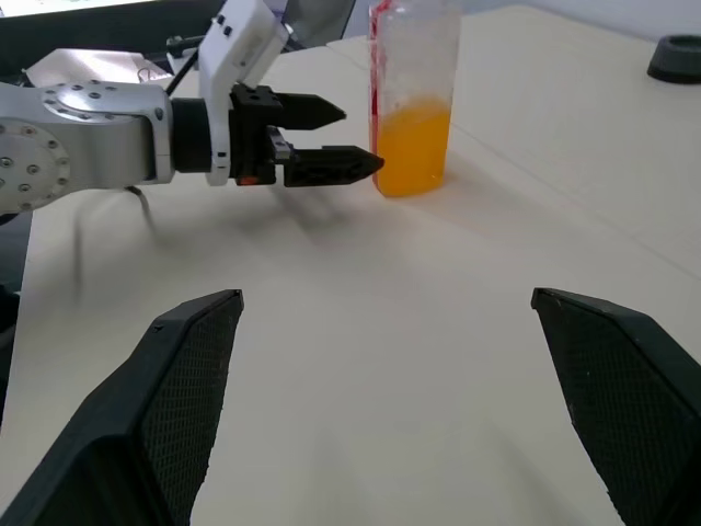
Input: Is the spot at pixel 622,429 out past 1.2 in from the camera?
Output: yes
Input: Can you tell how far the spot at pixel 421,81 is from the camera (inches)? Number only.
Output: 11.5
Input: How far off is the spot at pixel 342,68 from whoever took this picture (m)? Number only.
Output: 0.571
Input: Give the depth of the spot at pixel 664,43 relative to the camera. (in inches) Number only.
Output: 19.3
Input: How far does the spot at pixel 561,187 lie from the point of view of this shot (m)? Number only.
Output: 0.343
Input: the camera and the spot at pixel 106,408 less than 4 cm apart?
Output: no
